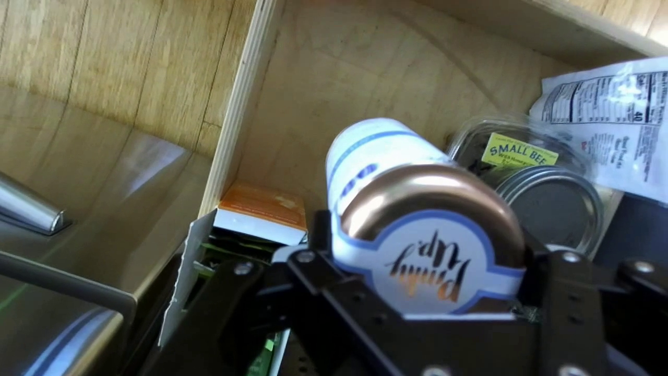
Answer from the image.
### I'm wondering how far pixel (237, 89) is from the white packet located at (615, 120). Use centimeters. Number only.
28.7

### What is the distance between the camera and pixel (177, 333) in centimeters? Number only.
8.9

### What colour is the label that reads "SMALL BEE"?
Yellow

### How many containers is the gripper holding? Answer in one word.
One

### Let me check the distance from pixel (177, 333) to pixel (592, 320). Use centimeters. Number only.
9.5

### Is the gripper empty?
No

